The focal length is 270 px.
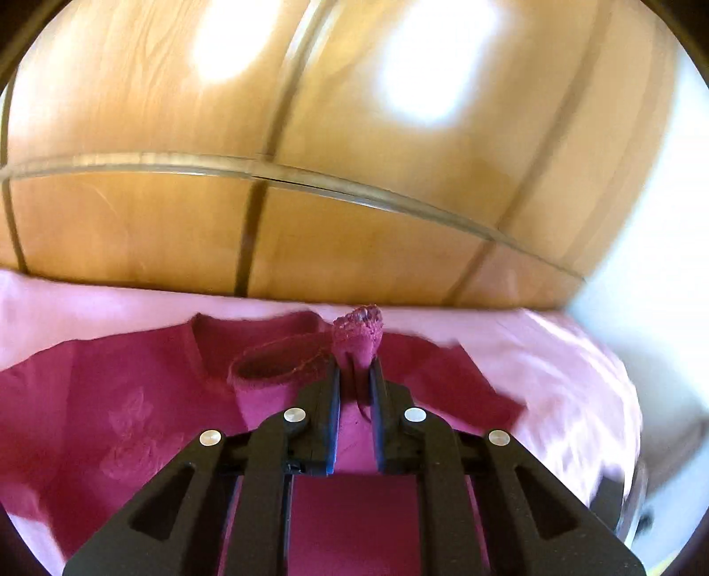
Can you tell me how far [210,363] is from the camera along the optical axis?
22.2cm

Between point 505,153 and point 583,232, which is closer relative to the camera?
point 505,153

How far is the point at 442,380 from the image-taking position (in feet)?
0.85

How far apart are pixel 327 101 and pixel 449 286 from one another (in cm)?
36.8

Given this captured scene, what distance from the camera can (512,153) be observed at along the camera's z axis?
307mm

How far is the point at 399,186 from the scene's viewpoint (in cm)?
30.6

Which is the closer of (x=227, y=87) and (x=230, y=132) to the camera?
(x=227, y=87)

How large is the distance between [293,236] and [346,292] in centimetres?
12.5

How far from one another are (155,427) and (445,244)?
1.382 feet

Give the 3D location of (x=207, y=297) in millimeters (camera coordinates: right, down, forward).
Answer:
(-179, 2, 298)

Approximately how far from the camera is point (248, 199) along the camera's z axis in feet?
0.86

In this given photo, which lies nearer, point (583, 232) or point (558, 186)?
point (558, 186)

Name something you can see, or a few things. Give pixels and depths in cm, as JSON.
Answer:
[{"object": "wooden headboard", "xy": [354, 231], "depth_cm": 33.4}, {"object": "pink bedspread", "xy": [554, 354], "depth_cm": 49.1}]

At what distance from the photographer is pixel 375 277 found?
39.9 centimetres

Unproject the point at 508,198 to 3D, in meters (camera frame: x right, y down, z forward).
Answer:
(0.240, -0.154, 0.365)

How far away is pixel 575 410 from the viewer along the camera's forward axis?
1.153 feet

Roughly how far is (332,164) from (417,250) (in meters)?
0.18

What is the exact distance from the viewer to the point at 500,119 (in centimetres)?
26.5
